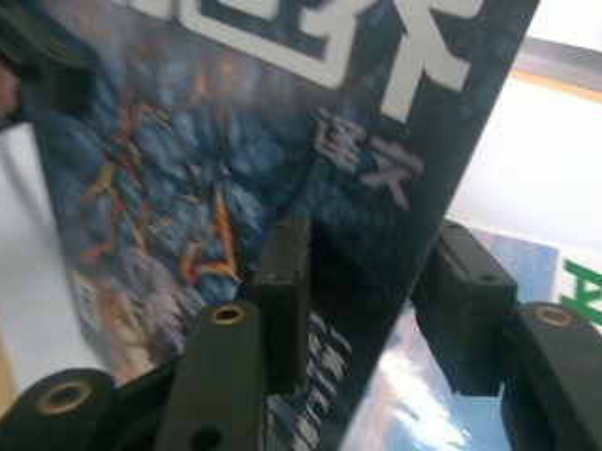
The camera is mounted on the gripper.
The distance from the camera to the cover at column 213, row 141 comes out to 13.0 cm.
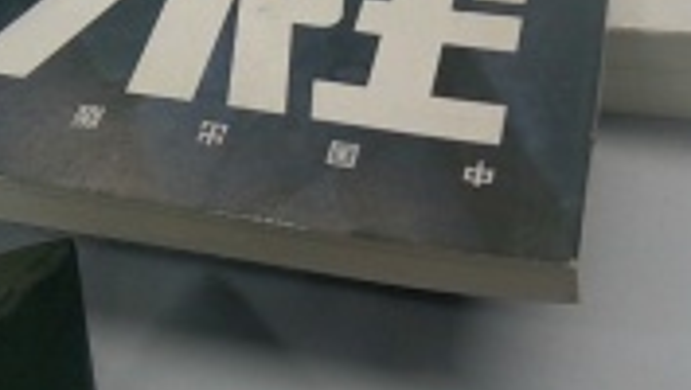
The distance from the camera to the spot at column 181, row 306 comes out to 10.7 cm.
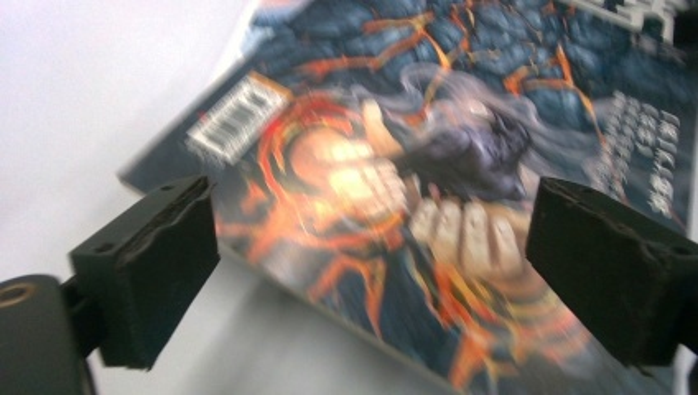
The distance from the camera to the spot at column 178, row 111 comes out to 16.6 cm.
